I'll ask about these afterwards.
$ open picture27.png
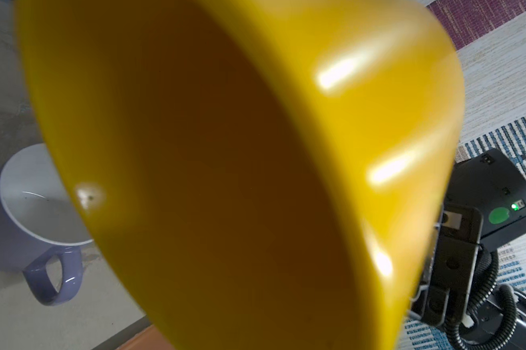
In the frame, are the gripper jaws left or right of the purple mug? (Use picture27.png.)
Right.
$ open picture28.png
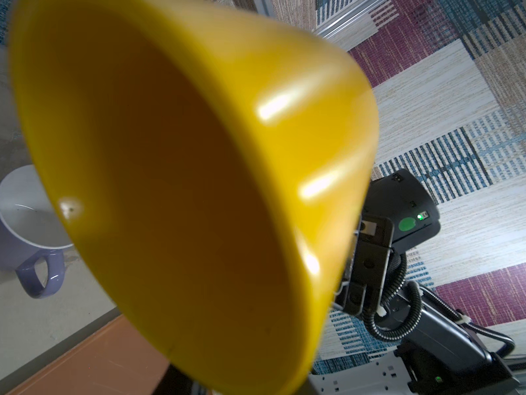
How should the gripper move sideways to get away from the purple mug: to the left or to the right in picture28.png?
Right.
